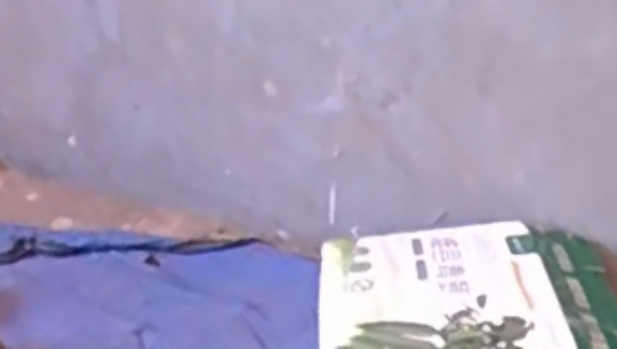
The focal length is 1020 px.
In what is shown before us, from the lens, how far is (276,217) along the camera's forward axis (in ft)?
4.95

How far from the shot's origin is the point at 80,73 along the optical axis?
4.972 feet

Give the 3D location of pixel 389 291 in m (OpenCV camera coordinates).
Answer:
(0.094, 0.136, 1.174)

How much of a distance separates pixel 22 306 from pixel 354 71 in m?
0.54

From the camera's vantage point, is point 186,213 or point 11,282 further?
point 186,213

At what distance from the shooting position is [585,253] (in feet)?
4.13

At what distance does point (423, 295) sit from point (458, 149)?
9.88 inches

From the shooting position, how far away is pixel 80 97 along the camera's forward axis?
1537 millimetres

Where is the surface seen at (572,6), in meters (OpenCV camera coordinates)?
(0.309, -0.197, 1.178)

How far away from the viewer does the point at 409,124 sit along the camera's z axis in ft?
4.40

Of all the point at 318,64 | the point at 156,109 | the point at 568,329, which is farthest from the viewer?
the point at 156,109

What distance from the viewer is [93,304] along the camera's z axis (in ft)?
4.54

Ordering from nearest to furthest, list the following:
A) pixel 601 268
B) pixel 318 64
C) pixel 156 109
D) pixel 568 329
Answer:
pixel 568 329 < pixel 601 268 < pixel 318 64 < pixel 156 109

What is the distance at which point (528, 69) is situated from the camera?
4.067ft

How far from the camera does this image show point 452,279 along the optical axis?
3.850ft

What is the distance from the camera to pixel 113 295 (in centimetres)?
140.3

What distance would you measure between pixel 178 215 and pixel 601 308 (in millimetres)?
673

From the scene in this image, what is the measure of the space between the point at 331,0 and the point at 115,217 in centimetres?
49.6

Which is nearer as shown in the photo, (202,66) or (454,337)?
(454,337)

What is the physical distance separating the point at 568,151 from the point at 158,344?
0.58 m

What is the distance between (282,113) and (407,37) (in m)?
0.23

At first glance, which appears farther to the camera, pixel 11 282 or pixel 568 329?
pixel 11 282

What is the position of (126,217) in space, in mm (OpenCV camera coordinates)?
(-274, 65, 1552)
